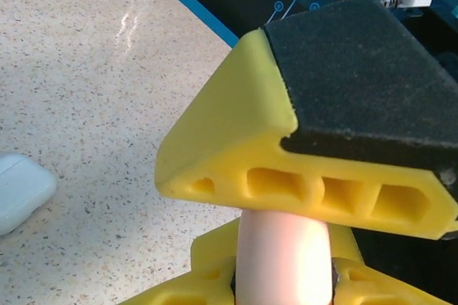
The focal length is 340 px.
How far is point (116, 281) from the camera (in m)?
0.247
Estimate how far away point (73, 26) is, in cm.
39.9
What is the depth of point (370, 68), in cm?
6.4
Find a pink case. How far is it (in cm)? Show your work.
Pixel: (282, 250)
Edges: (236, 287), (332, 289)
Span in the image = √((332 − 236)² + (289 − 287)²) = 96 px
Real span ≈ 1.9 cm
Depth = focal length × real span / span in the image = 340 × 1.9 / 96 = 6.7 cm
